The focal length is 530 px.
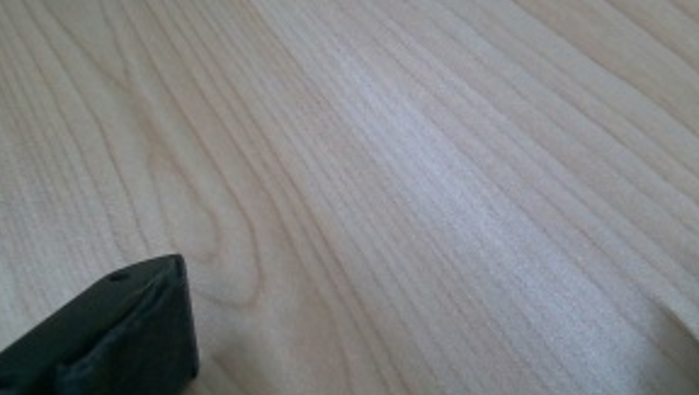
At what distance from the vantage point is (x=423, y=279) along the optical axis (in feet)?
0.33

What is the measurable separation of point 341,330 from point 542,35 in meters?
0.09

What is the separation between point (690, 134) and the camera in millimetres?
113

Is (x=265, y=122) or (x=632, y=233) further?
(x=265, y=122)

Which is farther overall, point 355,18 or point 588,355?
point 355,18

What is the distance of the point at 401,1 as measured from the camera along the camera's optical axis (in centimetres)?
14.2

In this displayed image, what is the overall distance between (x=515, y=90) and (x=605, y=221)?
3.8 centimetres

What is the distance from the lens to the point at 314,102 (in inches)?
4.96

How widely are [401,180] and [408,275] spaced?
22 mm

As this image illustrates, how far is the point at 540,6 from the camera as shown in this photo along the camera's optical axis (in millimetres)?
137

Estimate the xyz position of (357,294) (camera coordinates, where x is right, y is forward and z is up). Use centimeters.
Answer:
(0.2, 10.0, -1.9)

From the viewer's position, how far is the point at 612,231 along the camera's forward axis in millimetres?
102

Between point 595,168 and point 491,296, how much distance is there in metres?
0.04

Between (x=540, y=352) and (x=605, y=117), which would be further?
(x=605, y=117)

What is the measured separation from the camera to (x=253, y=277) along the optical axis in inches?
4.10

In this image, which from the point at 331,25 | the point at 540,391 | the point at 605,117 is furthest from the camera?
the point at 331,25

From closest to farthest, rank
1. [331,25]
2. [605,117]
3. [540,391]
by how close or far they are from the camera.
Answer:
[540,391], [605,117], [331,25]

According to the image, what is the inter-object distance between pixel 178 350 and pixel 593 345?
0.231ft

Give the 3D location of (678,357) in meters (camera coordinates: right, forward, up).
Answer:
(0.060, 0.088, -0.029)

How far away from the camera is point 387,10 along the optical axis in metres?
0.14

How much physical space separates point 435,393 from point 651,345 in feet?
0.13

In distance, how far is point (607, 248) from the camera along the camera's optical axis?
10.1 centimetres

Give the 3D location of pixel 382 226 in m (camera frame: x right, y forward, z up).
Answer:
(0.007, 0.108, -0.006)
